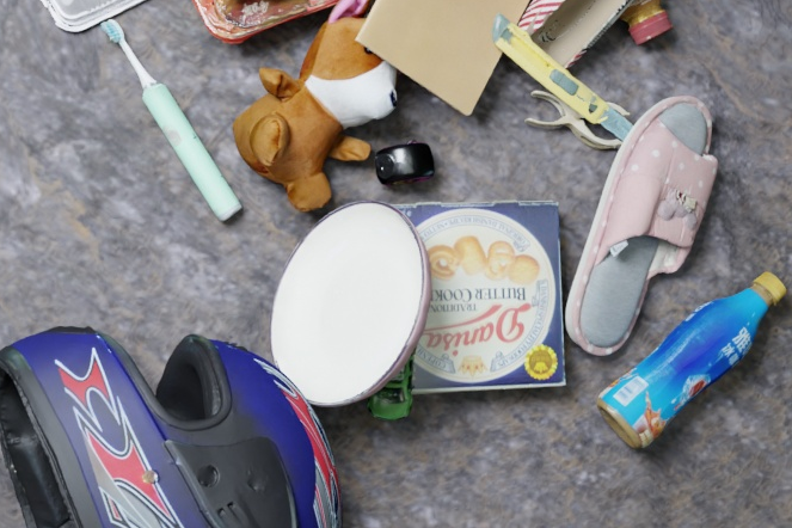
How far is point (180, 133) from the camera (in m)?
1.041
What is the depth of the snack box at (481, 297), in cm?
106.4
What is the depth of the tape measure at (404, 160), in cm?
106.4
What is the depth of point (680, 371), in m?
1.044
